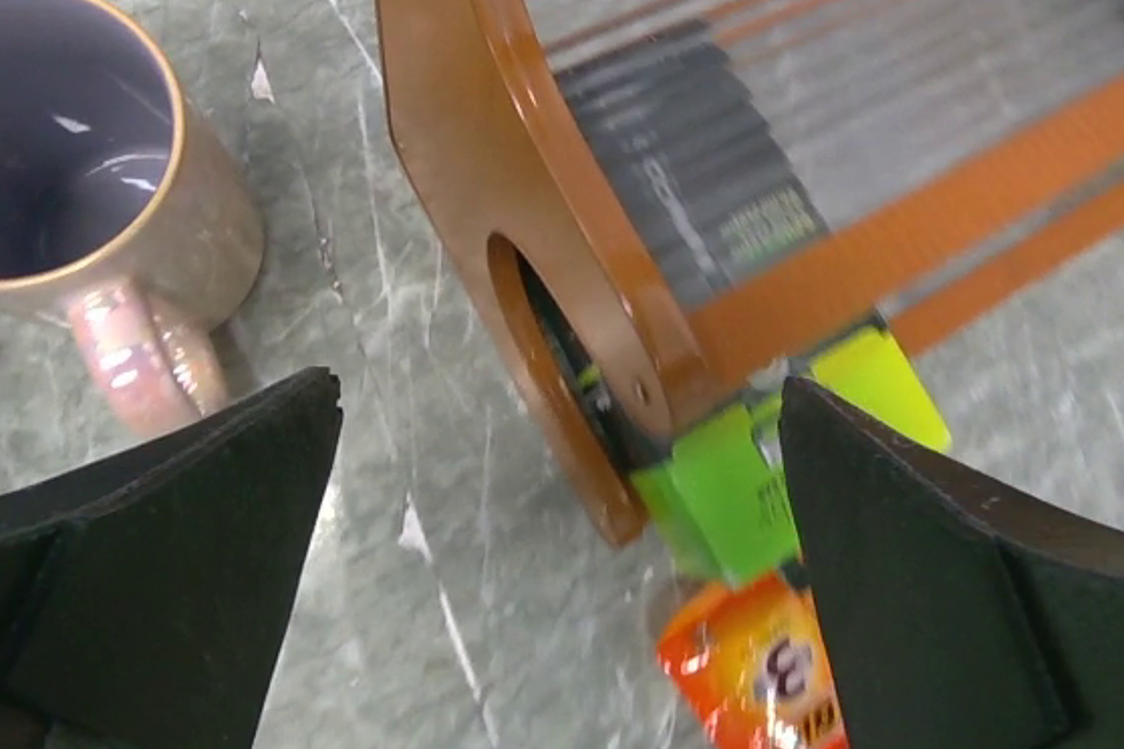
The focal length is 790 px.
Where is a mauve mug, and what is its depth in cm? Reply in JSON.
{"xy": [69, 192], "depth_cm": 29.4}
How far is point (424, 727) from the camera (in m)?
0.291
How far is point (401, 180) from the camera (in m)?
0.335
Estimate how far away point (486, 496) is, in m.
0.314
